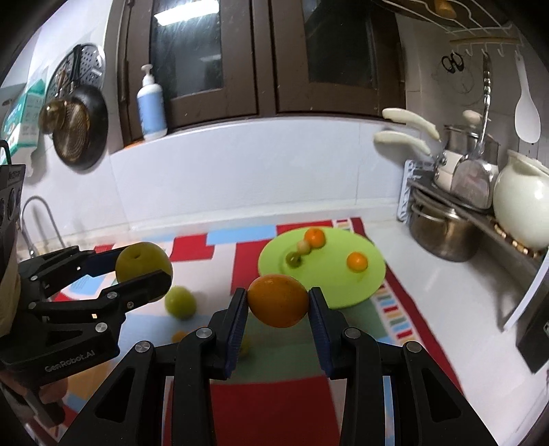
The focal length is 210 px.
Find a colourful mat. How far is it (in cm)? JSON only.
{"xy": [275, 405], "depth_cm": 17.1}
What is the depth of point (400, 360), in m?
0.060
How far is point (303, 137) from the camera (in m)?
0.403
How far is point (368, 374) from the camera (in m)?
0.053
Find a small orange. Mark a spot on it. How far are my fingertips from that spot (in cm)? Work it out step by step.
Where the fingertips would meet: at (279, 293), depth ≈ 12.9 cm
Small orange: at (357, 261), depth ≈ 33.1 cm
Ahead = object depth − fingertip depth = 33.1 − 12.9 = 20.2 cm
Right of the fingertips ≈ 13.1 cm
Down from the fingertips ≈ 0.7 cm
Straight-line distance = √(ahead² + right² + down²) = √(20.2² + 13.1² + 0.7²) = 24.1 cm
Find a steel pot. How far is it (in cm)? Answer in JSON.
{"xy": [443, 233], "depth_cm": 32.8}
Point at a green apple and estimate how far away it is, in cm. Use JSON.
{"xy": [180, 303], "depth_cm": 26.4}
